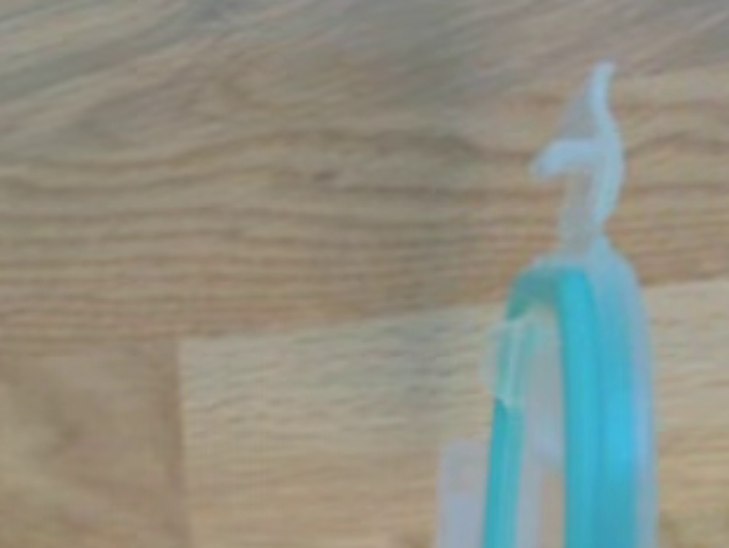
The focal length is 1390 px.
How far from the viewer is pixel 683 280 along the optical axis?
1.106ft

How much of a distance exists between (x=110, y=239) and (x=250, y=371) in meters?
0.051

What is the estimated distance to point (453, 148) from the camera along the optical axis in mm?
348

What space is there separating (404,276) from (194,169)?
61 mm

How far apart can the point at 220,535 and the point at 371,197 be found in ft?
0.300

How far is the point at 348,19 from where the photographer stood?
13.96 inches

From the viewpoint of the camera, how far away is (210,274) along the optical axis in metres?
0.354

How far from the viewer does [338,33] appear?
35.5 cm

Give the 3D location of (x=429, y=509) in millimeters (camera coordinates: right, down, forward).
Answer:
(16, 56, 342)

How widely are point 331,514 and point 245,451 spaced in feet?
0.086

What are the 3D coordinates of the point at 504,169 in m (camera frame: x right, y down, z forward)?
(0.035, -0.026, 0.345)

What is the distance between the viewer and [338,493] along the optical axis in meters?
0.345

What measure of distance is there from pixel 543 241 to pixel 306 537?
0.093 m

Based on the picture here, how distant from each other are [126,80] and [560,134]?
113 millimetres

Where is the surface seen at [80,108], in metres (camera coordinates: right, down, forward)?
(-0.075, -0.044, 0.363)

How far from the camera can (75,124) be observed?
1.191ft

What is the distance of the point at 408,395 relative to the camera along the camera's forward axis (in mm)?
345

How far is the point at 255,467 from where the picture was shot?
349mm
